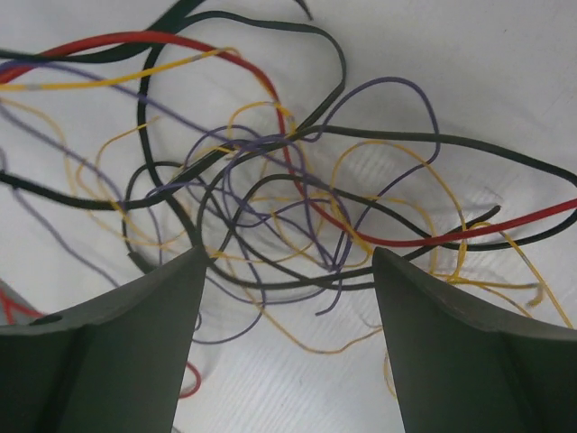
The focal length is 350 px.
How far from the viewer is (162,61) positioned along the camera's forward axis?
0.217m

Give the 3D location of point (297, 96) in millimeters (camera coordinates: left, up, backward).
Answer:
(-4, 70, -197)

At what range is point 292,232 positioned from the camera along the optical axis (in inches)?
8.33

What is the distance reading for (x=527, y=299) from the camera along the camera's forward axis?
7.11 inches

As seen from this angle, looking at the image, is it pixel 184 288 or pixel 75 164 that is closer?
pixel 184 288

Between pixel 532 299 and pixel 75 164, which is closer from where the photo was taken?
pixel 532 299

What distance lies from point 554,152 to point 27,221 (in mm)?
351

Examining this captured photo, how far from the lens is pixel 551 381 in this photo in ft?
0.169

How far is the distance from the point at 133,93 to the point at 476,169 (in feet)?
0.688

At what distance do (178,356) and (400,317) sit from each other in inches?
2.98

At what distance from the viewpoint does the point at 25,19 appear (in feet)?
0.793

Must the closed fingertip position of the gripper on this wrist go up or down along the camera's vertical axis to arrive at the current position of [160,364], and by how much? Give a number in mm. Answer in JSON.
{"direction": "down", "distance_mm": 24}

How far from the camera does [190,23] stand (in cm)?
20.8

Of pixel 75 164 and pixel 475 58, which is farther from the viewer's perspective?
pixel 75 164

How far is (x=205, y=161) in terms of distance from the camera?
0.720ft

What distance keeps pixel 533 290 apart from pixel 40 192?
0.330m

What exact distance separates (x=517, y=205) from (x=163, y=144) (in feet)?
0.677

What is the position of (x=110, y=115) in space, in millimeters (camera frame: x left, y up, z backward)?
(120, 71, -235)

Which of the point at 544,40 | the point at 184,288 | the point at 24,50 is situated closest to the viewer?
the point at 184,288

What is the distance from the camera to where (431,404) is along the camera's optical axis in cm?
9.0

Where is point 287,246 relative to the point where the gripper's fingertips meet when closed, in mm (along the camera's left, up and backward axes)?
(0, 2, -65)

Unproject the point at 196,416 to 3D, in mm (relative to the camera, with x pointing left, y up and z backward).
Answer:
(69, -144, -257)

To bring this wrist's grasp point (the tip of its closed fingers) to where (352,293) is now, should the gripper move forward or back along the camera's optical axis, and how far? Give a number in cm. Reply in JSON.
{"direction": "forward", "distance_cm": 5.8}

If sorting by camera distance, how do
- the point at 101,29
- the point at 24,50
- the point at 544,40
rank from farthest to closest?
1. the point at 24,50
2. the point at 101,29
3. the point at 544,40

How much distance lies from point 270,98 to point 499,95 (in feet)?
0.389

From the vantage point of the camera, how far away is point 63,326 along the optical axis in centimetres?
7.2

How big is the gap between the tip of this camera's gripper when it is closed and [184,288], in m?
0.044
